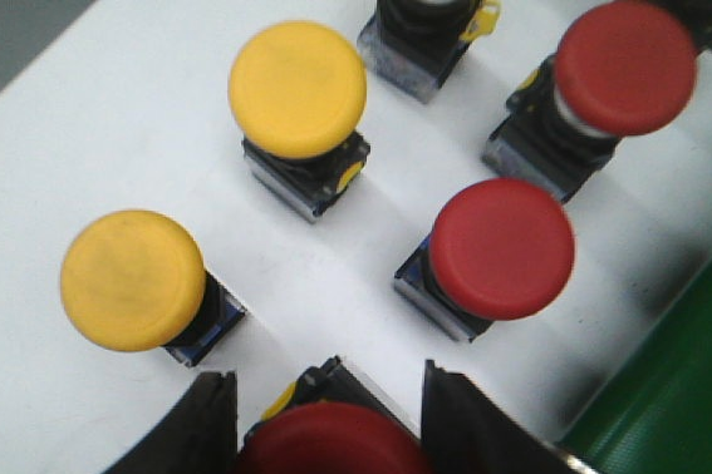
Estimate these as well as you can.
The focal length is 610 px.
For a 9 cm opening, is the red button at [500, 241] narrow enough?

Yep

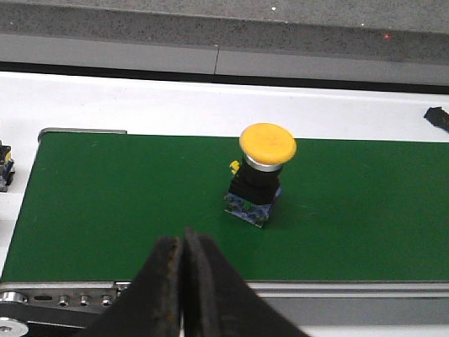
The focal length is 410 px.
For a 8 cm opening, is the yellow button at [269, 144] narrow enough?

Yep

